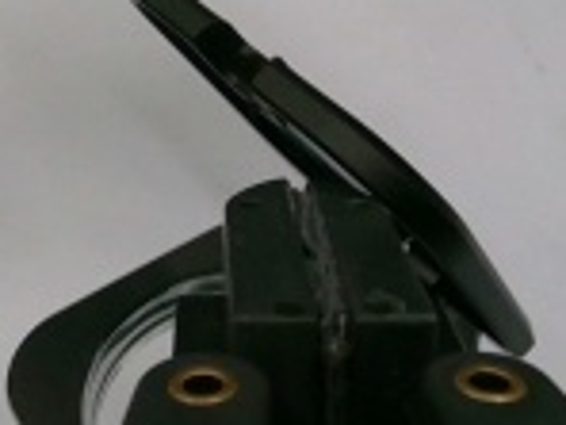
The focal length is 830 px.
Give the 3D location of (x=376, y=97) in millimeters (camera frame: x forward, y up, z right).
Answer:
(347, 48, 38)

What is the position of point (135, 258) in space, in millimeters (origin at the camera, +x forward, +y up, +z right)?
(289, -16, -52)

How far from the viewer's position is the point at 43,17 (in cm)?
39.4

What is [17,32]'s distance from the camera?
38.6cm

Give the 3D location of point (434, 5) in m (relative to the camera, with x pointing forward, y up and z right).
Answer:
(0.392, 0.097, 0.070)

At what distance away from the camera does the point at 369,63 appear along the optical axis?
0.363 metres

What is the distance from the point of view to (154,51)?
37.3cm

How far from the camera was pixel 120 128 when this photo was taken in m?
0.337

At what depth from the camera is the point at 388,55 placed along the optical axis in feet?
1.204

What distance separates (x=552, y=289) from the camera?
277 mm

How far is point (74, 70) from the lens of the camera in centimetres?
36.5

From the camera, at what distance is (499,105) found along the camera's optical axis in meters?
0.341
